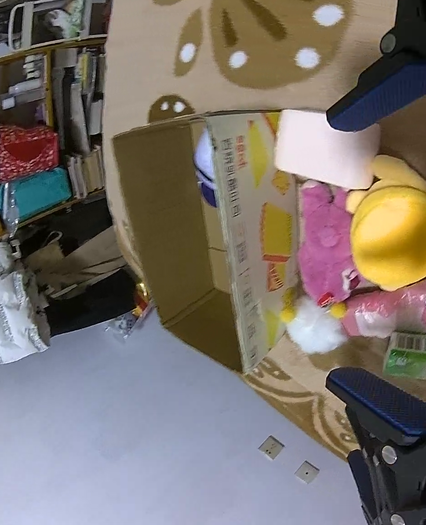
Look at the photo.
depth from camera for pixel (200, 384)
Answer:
124.8 cm
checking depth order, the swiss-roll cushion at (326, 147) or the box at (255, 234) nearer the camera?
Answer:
The swiss-roll cushion
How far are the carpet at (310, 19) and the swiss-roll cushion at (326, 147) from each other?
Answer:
12.8 cm
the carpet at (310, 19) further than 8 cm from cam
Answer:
Yes
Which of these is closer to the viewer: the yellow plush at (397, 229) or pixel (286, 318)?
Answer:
The yellow plush at (397, 229)
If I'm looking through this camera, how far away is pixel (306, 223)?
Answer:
23.5 cm
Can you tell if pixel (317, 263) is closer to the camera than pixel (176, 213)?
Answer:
Yes
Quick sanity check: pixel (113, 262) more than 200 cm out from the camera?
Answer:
No
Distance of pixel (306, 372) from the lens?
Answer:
37.0 cm
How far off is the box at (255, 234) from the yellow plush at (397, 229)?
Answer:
11.1 cm
